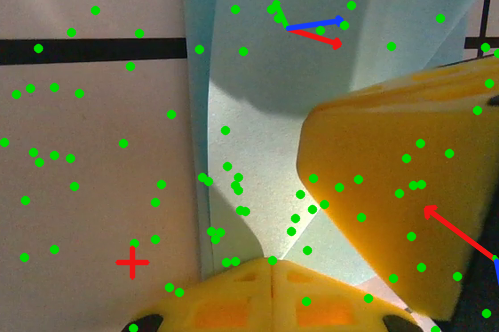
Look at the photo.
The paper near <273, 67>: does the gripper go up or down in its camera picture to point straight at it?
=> up
